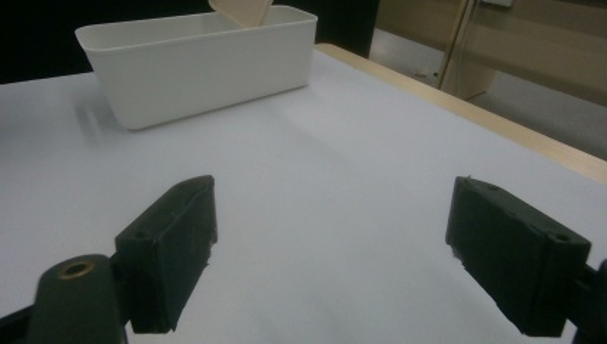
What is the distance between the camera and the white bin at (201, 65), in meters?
The white bin at (201, 65) sits about 0.350 m away.
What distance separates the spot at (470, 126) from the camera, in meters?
It's about 0.391 m away.
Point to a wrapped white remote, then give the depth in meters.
I'd need a view that shows the wrapped white remote, and this one doesn't.
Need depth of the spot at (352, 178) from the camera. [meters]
Its depth is about 0.305 m.
